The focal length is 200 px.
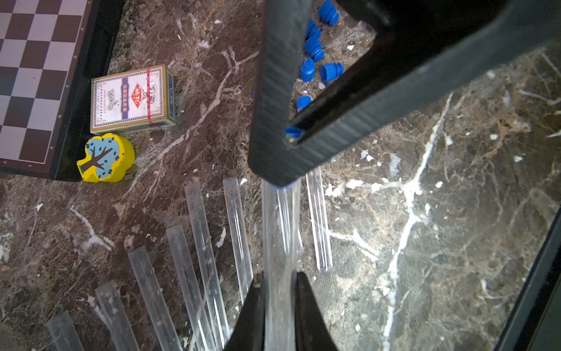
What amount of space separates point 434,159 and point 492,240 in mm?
81

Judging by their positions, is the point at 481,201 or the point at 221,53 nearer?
the point at 481,201

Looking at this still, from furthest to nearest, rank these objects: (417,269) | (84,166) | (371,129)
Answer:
(84,166) → (417,269) → (371,129)

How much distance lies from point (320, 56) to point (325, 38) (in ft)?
0.09

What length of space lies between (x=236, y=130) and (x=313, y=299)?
174 millimetres

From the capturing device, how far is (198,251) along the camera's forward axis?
19.5cm

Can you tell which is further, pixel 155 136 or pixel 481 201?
pixel 155 136

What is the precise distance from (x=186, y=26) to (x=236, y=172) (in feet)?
0.60

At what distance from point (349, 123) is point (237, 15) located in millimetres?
251

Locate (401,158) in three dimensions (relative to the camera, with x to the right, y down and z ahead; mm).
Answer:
(123, -11, 193)

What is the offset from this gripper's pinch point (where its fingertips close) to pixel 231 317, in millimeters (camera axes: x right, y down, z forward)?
(-43, 83, 95)

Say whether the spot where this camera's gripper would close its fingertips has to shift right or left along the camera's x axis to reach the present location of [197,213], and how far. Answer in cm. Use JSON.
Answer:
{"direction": "left", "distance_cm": 7.9}

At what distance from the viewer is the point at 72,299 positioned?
20.9cm

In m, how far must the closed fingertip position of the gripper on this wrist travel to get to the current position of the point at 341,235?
0.11

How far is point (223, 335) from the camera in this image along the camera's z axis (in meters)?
0.19

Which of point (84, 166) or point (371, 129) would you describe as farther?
point (84, 166)

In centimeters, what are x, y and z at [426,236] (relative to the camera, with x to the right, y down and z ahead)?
(14.0, 5.7, 18.2)

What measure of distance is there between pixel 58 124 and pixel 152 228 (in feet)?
0.47

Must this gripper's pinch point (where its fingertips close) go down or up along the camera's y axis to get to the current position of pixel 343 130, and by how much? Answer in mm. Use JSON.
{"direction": "up", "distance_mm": 61}

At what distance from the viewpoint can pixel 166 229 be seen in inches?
7.84

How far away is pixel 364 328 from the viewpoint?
6.97 inches

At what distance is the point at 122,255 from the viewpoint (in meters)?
0.21

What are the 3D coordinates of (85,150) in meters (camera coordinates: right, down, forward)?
(-0.208, -0.021, 0.215)

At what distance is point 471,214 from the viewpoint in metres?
0.18

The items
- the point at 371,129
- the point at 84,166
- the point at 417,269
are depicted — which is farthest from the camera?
the point at 84,166

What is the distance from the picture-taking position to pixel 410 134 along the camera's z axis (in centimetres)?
19.5

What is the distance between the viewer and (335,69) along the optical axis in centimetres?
19.9
